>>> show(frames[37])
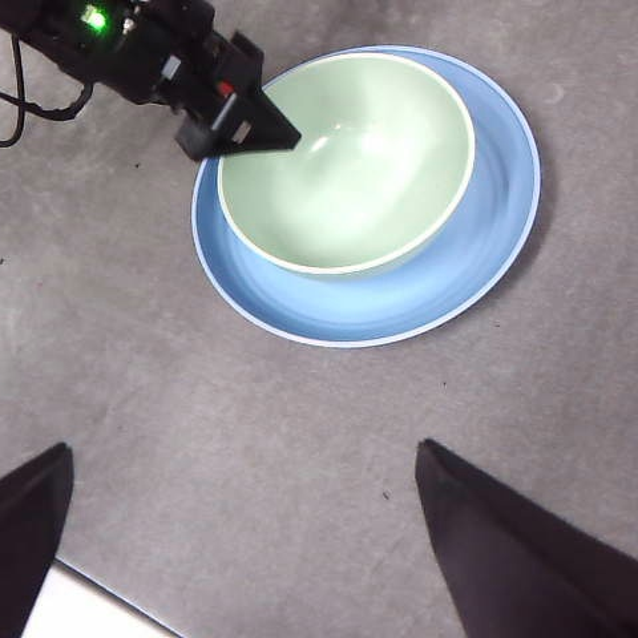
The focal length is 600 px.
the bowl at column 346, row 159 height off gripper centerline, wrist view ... 27 millimeters up
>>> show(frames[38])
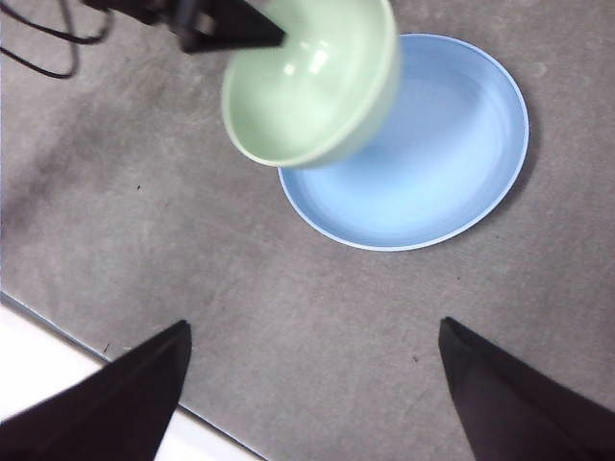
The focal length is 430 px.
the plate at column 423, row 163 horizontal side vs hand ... Right
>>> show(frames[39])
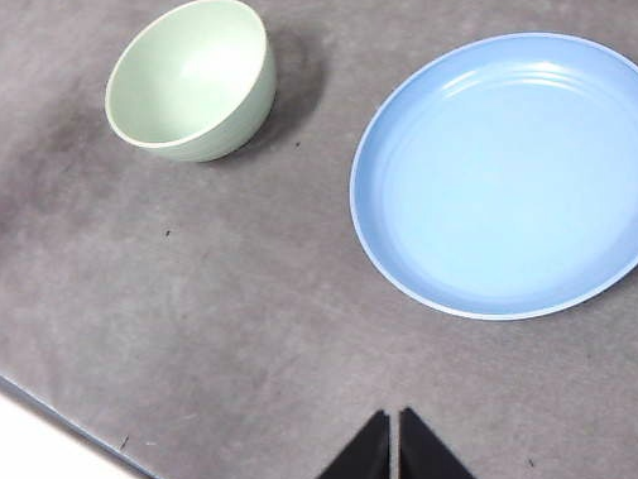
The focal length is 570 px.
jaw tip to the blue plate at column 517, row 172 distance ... 285 millimeters
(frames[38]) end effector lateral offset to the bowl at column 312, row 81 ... 2 millimeters to the left
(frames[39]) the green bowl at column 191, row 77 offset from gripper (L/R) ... 165 millimeters to the left
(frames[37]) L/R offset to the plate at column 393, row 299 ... 84 millimeters to the right
